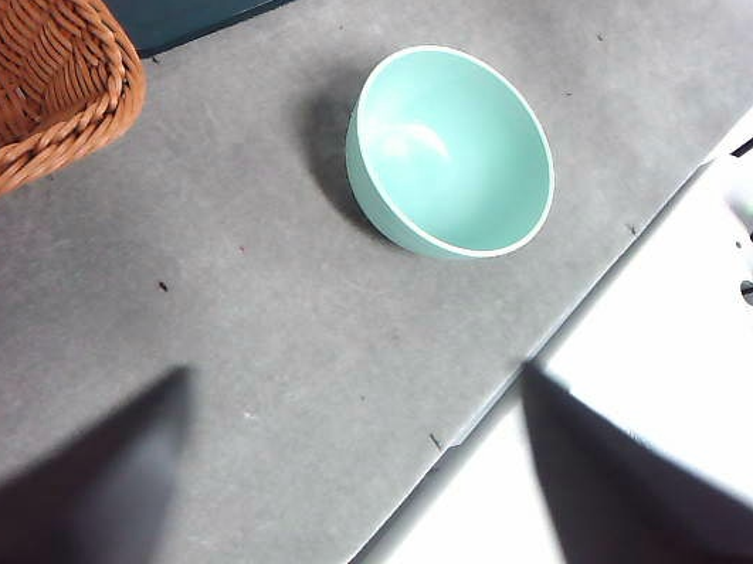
Should the gripper move right or left so that it ends up farther from the bowl at <453, 155>?
Answer:
Left
To bring the basket at <21, 82> to the bowl at <453, 155>, is the motion to the right or to the left in the image?
Answer:
Right
After a forward step of 40 cm, would the gripper's fingertips sit short of the basket at <21, 82>?
Answer:
No
Which vertical direction in the image should the gripper move in to avoid contact with the basket at <21, 82>?
Answer:
Down
